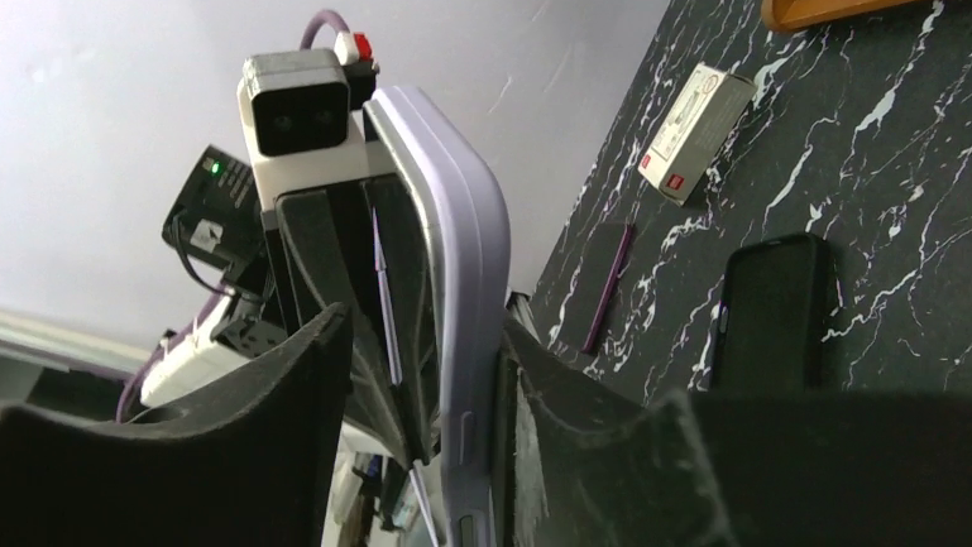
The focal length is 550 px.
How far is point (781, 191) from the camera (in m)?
0.391
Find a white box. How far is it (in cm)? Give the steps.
Position in the image: (718, 92)
Edges: (656, 188), (728, 75)
Size in the image = √((728 − 656)² + (188 − 75)²) = 134 px
Actual size ≈ 10.7 cm
Depth = focal length × actual size / size in the image = 550 × 10.7 / 134 = 43.9 cm
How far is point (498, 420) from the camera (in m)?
0.109
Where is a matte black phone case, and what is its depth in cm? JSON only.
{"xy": [818, 276], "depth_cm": 33.0}
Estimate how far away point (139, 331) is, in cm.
82.3
